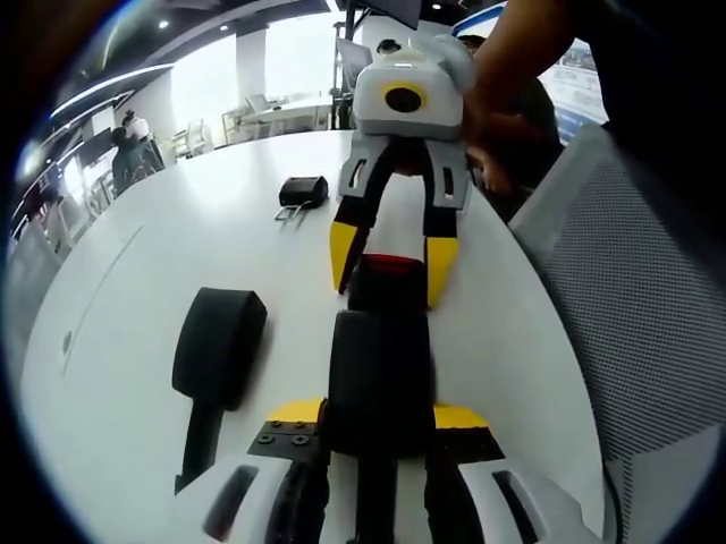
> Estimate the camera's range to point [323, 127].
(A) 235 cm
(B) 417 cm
(A) 235 cm
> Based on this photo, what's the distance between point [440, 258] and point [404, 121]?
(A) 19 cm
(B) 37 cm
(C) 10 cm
(C) 10 cm
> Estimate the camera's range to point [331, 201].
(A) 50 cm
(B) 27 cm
(B) 27 cm
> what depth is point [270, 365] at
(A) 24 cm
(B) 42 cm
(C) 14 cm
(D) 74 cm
(C) 14 cm
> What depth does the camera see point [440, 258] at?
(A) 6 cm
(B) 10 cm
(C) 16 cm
(C) 16 cm
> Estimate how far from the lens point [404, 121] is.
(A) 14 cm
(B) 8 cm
(A) 14 cm
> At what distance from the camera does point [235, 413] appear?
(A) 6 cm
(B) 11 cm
(B) 11 cm
